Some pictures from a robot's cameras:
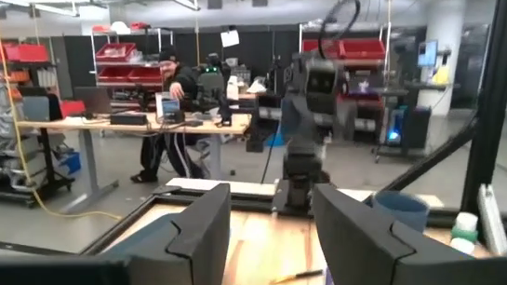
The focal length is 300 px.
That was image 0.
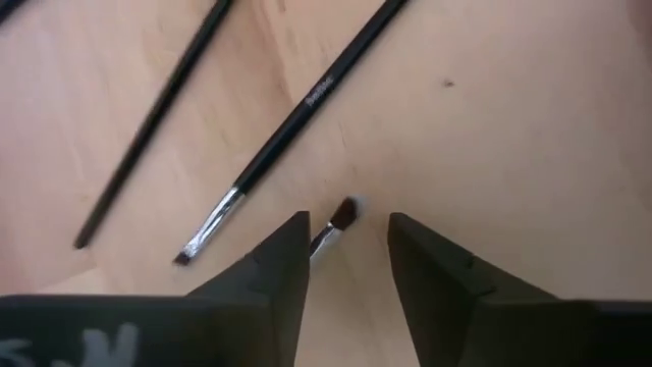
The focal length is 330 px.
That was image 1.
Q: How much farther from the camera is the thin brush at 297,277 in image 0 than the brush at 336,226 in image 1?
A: 38.5 centimeters
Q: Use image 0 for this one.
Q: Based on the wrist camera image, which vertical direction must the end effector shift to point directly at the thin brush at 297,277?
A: down
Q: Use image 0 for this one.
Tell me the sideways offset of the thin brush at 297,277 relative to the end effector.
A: right by 7.4 centimeters
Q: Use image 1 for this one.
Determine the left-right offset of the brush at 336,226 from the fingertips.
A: left by 0.6 centimeters
